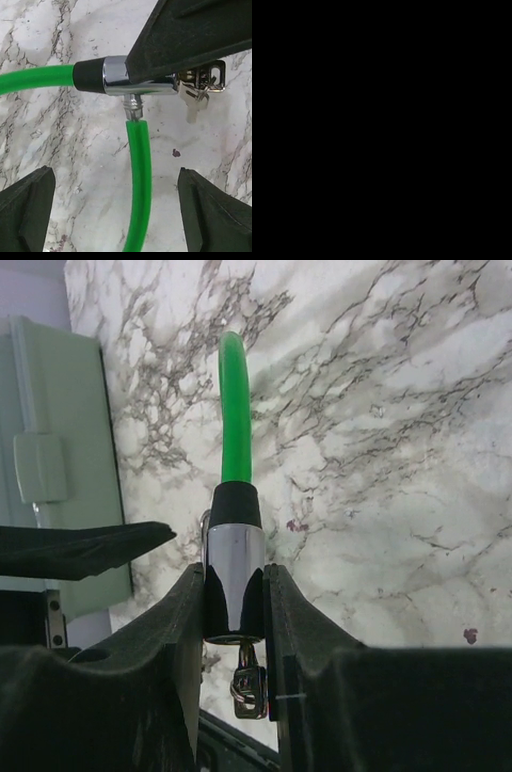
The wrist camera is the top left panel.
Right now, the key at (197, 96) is 63 mm from the gripper tips.
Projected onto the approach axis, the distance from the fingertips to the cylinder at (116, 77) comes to 40 mm.
